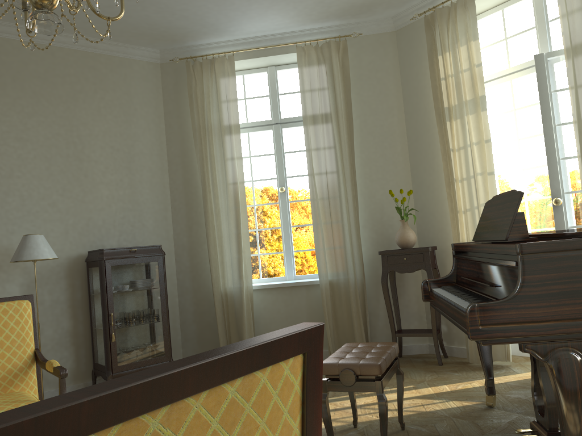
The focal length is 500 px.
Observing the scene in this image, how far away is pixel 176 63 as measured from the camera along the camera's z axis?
580 centimetres

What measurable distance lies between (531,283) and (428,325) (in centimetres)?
326

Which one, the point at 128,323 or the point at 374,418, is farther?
the point at 128,323

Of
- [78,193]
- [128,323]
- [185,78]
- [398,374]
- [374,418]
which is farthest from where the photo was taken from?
[185,78]

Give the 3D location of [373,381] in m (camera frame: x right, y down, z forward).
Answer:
(0.45, 0.90, 2.79)

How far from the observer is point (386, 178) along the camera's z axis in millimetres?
5442

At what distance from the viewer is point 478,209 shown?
4.62m

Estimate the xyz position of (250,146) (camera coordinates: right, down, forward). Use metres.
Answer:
(-0.48, -0.85, 5.97)

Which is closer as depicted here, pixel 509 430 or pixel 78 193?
pixel 509 430

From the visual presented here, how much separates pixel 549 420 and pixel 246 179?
4.05 m

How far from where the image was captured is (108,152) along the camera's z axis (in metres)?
5.35

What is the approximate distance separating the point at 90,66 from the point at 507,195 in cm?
442

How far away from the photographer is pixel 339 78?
538 cm

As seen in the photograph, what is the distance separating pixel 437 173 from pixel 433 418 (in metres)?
2.58

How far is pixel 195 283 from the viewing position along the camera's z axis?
5639mm

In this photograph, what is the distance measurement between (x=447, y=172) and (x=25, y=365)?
384 centimetres

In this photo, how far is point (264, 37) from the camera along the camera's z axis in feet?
18.3

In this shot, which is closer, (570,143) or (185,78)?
(570,143)

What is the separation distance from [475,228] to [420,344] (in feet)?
4.72

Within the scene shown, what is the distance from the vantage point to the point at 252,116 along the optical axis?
598 cm

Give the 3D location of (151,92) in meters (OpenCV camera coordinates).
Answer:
(-1.58, -1.43, 5.72)

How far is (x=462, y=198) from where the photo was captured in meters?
4.69

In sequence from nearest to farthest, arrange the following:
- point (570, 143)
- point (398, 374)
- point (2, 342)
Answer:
point (2, 342) → point (398, 374) → point (570, 143)
